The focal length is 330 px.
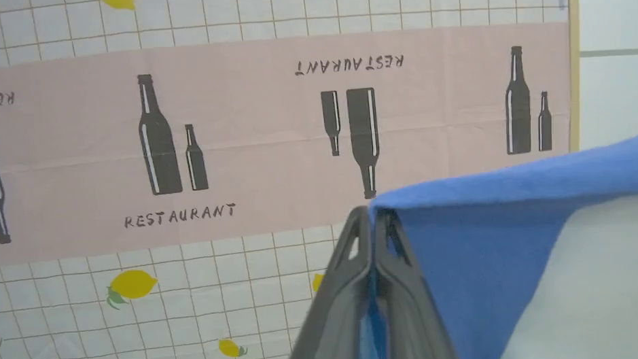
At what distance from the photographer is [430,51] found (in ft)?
1.810

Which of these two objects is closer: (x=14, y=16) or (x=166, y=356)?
(x=14, y=16)

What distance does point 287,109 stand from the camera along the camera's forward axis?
0.572m

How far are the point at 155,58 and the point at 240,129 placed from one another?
0.170m

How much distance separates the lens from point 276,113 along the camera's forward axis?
57.4 cm

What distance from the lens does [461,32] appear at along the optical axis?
1.791 feet

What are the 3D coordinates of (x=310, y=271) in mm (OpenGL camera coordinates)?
(-16, -169, -615)

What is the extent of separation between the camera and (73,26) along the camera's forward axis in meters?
0.565

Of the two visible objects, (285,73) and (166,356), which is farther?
(166,356)

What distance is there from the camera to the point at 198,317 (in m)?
0.642

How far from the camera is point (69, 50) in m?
0.573

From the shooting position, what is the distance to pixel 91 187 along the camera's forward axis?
0.610 metres

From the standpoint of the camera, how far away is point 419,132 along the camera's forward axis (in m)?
0.567

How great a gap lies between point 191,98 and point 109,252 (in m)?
0.315

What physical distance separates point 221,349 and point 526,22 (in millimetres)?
817

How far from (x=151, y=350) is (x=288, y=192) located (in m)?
0.415

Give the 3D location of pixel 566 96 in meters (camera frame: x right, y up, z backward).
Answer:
(0.439, 0.151, -0.547)

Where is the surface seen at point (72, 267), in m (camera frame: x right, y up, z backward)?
(-0.446, -0.160, -0.638)

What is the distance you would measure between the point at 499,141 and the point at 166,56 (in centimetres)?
57.8

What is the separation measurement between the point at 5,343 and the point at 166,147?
53.0 centimetres
